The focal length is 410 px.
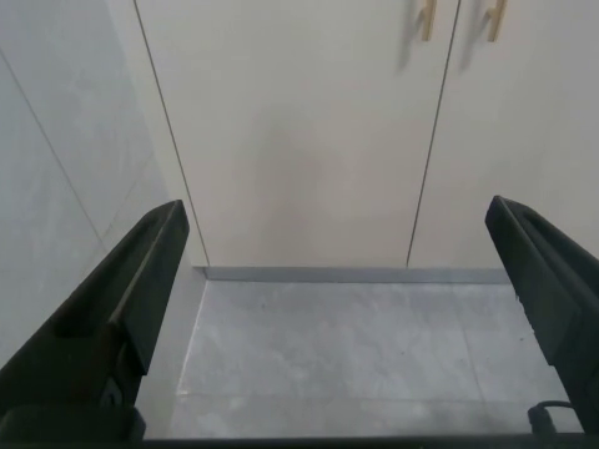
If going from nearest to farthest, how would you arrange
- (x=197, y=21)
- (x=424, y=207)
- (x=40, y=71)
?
(x=40, y=71), (x=197, y=21), (x=424, y=207)

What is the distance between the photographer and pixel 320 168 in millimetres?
660

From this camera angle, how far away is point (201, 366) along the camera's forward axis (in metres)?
0.796

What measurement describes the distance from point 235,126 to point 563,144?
499mm

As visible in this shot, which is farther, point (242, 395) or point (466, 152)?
point (242, 395)

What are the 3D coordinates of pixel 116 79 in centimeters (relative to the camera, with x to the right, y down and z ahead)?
(-23.0, -18.3, 52.2)

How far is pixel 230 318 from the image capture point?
2.844ft

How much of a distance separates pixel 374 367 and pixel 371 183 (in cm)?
36.3

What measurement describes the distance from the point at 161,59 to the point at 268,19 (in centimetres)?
15.4

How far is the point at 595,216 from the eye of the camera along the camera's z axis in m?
0.709

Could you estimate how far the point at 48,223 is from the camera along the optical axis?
1.325ft

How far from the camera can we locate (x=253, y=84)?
22.38 inches

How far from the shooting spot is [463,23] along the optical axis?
0.501 meters

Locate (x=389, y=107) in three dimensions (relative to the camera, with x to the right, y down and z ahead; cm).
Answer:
(12.9, -16.7, 58.4)

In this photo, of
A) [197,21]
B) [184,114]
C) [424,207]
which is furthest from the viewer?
[424,207]

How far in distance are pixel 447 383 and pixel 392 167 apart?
1.395ft

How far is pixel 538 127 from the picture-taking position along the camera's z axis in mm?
595

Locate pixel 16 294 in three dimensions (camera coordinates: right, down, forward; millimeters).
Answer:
(-250, 62, 364)

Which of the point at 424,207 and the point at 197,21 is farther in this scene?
the point at 424,207

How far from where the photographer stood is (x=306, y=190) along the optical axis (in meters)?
0.692

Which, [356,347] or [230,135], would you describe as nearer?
[230,135]

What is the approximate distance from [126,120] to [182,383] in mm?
491

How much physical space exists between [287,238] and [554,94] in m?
0.480
